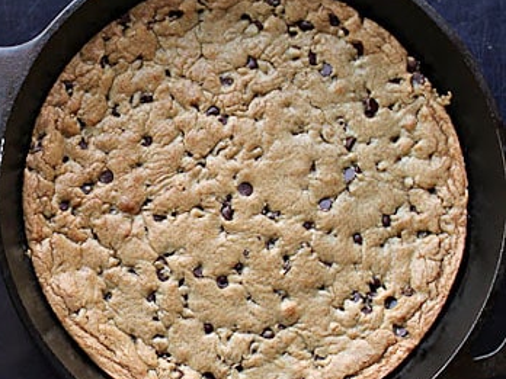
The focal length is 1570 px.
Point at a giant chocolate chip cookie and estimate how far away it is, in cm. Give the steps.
Pixel: (246, 201)
Opposite edges: (80, 53), (407, 353)
Span in pixels = sqrt((407 - 80)^2 + (353 - 53)^2) = 444 px
True span ≈ 25.6 cm
Depth = focal length * true span / span in pixels = 1570 * 25.6 / 444 = 90.5 cm
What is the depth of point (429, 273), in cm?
89.7
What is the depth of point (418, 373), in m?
0.89
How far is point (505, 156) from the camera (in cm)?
85.9
